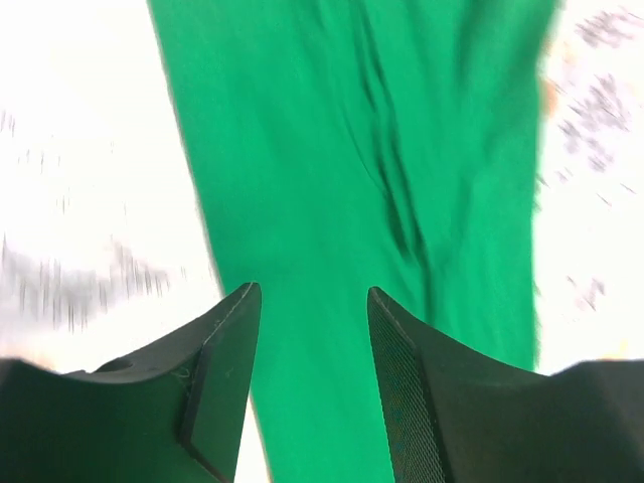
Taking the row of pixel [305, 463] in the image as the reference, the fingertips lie above it.
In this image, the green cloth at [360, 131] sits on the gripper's right.
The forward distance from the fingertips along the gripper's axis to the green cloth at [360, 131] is 101 mm.
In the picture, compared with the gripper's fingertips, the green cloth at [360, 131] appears higher.
